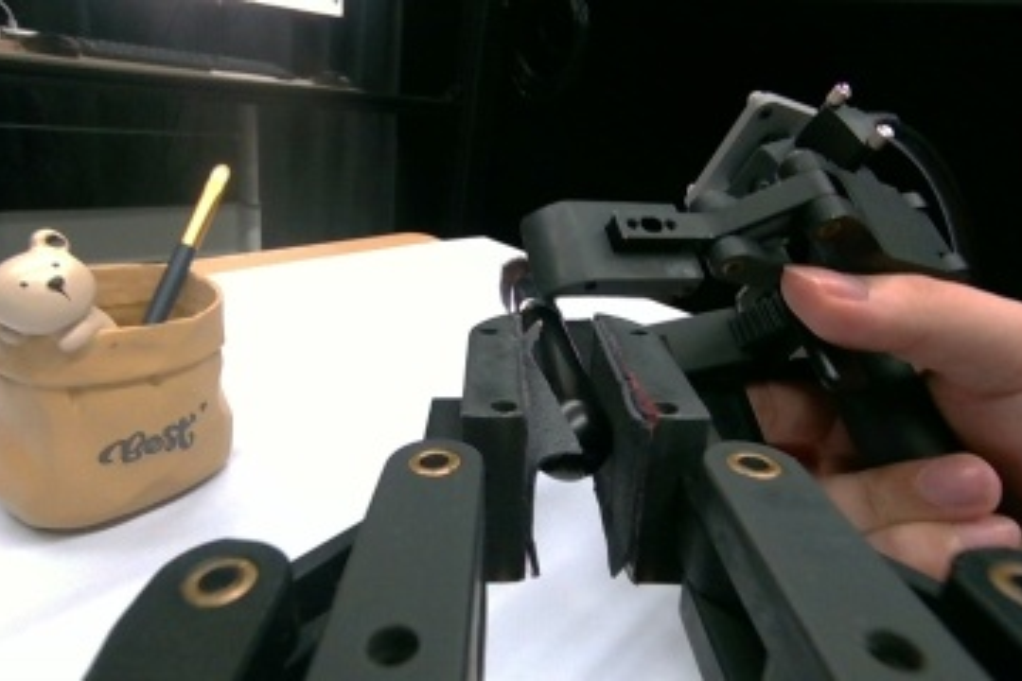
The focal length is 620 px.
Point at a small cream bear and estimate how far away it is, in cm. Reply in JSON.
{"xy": [35, 296], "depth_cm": 17.8}
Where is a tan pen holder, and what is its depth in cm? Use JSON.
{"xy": [109, 418], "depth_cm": 20.7}
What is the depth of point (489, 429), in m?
0.079
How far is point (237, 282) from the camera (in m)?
0.458
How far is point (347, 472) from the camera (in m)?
0.274
